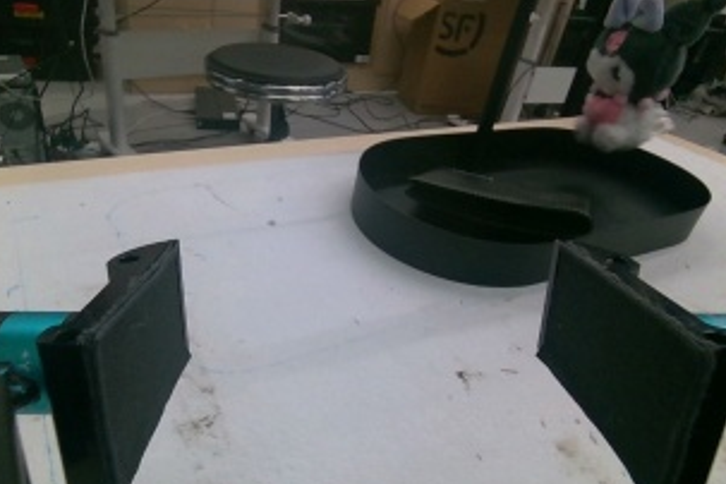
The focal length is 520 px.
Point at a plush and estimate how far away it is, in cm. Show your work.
Pixel: (648, 34)
Edge pixels: (600, 39), (676, 75)
Span in pixels = sqrt((676 - 600)**2 + (75 - 39)**2) = 84 px
Physical span ~ 6.6 cm
Depth = focal length * physical span / span in pixels = 520 * 6.6 / 84 = 40.9 cm
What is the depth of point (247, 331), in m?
0.249
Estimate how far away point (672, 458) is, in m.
0.072
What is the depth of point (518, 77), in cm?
212.7
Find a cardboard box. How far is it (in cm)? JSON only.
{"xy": [454, 29], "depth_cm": 244.7}
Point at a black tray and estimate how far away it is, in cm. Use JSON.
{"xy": [648, 200], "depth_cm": 43.2}
